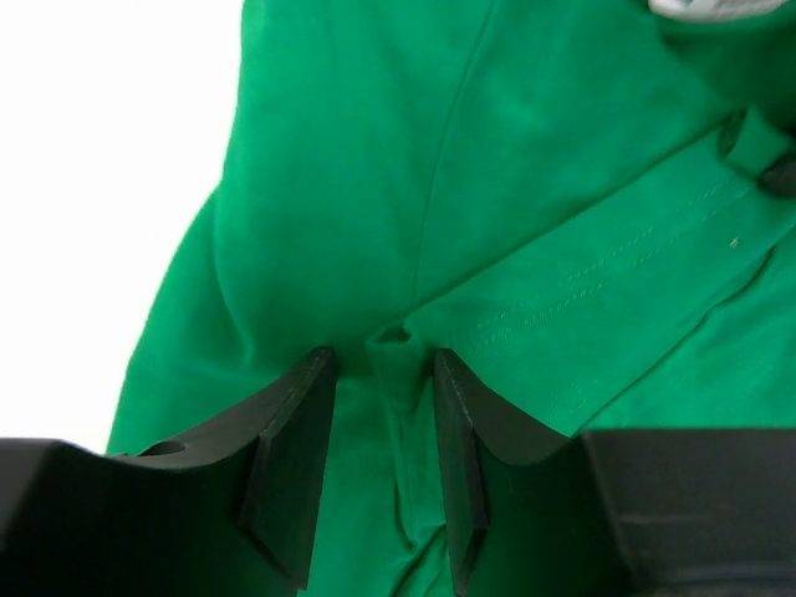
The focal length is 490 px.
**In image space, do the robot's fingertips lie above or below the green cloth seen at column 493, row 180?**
below

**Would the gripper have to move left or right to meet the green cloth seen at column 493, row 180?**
right

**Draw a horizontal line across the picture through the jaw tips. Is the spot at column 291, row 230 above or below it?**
above

